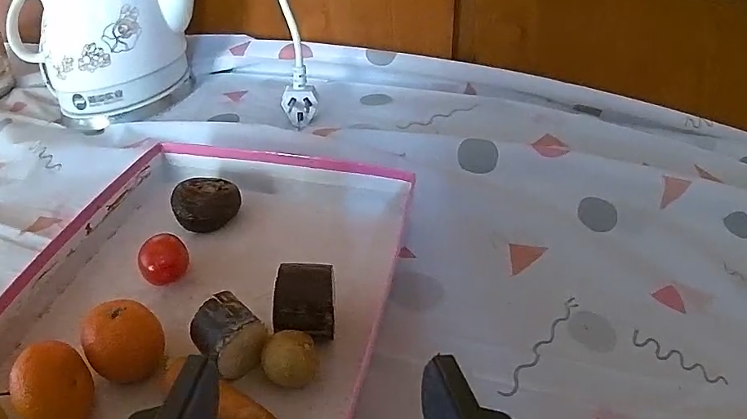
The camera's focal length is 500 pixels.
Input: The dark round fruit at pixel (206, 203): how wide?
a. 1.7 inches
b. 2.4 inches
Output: a
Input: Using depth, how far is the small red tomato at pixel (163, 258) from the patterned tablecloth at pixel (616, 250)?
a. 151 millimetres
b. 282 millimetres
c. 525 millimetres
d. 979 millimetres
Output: b
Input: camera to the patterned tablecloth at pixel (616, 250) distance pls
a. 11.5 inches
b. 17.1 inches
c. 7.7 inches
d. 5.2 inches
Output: a
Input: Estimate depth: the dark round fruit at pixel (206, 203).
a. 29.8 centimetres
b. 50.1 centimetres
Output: a
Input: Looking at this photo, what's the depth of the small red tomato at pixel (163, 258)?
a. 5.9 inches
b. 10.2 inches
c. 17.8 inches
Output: b
